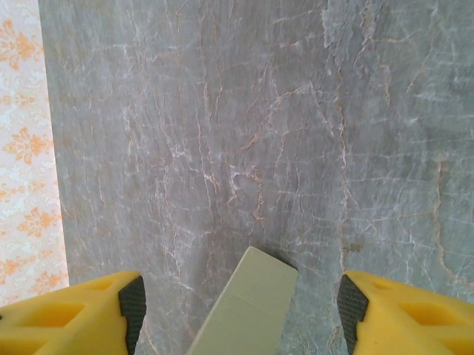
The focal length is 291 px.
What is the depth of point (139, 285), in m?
0.09
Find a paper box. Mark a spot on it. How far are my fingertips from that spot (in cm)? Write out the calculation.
Where the fingertips would meet: pixel (241, 284), depth ~ 9.3 cm
Paper box: pixel (248, 314), depth ~ 16.7 cm
Ahead = object depth - fingertip depth = 16.7 - 9.3 = 7.4 cm
Right of the fingertips ~ 0.5 cm
Down from the fingertips ~ 4.6 cm
Total distance = sqrt(ahead**2 + right**2 + down**2) = sqrt(7.4**2 + 0.5**2 + 4.6**2) = 8.7 cm
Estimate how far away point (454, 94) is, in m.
0.13
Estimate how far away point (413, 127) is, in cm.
14.7
